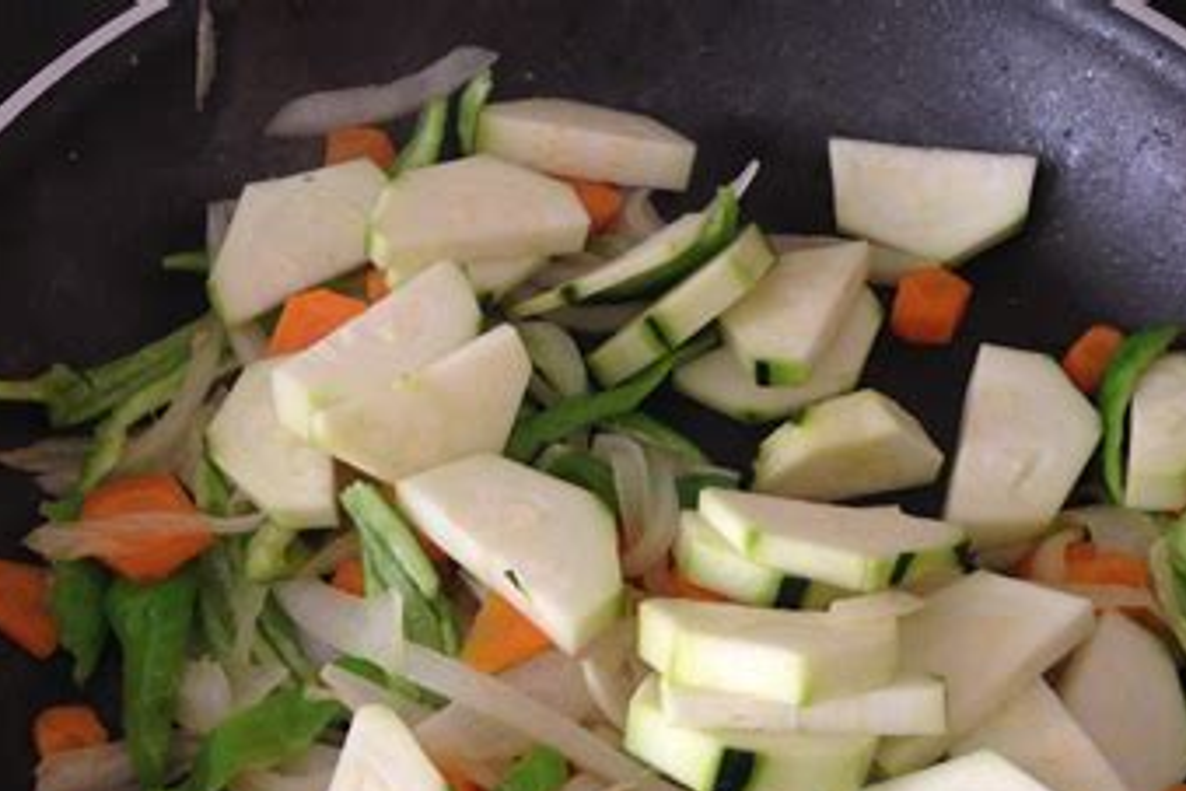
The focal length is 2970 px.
Camera distance of the onion slice at (379,96)?
It's roughly 0.580 m from the lens.
Compute the real length of the onion slice at (379,96).
About 0.047 m.
Depth of the green bell pepper strip at (152,663) from the viewer?
The green bell pepper strip at (152,663) sits about 0.511 m away.
